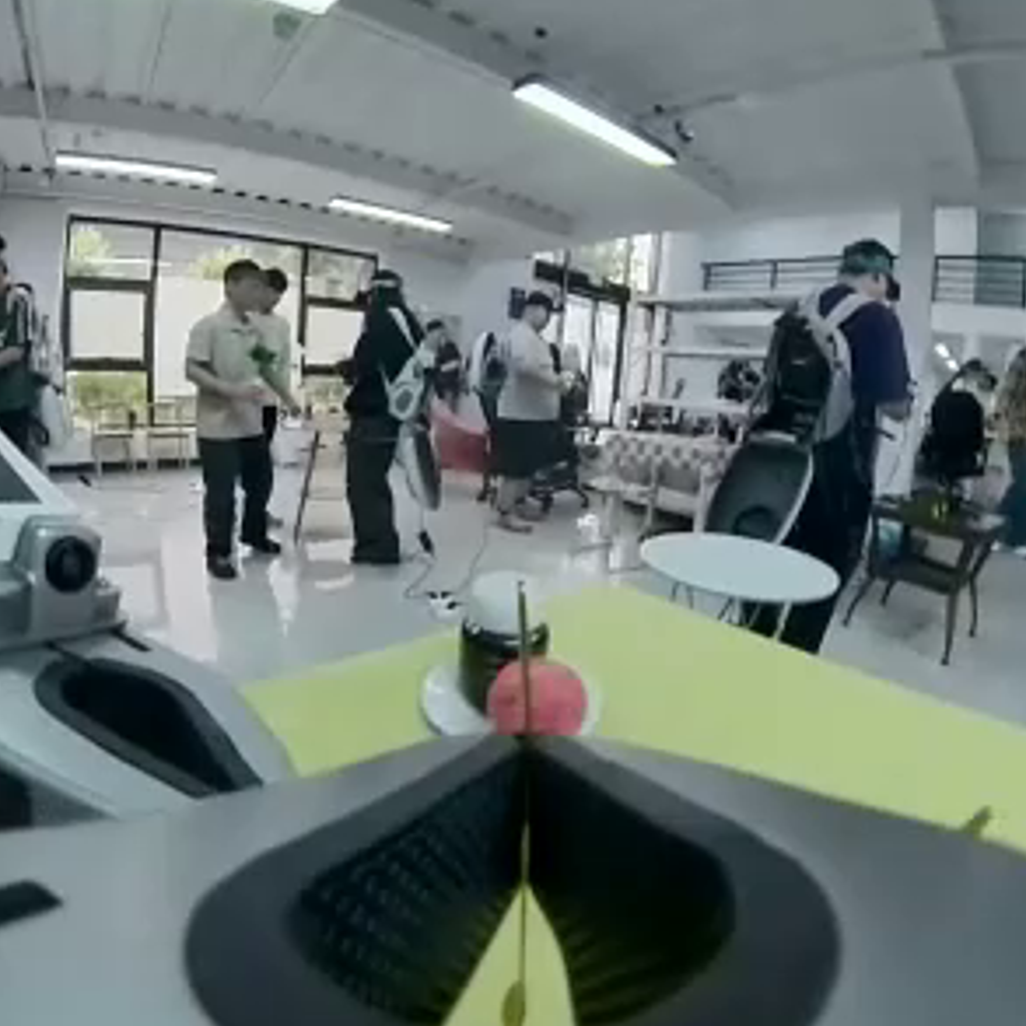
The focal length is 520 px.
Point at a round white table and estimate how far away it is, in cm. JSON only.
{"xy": [768, 572], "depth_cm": 115.3}
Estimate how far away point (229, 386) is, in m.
2.208
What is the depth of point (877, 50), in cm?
158.4
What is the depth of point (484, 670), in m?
0.407
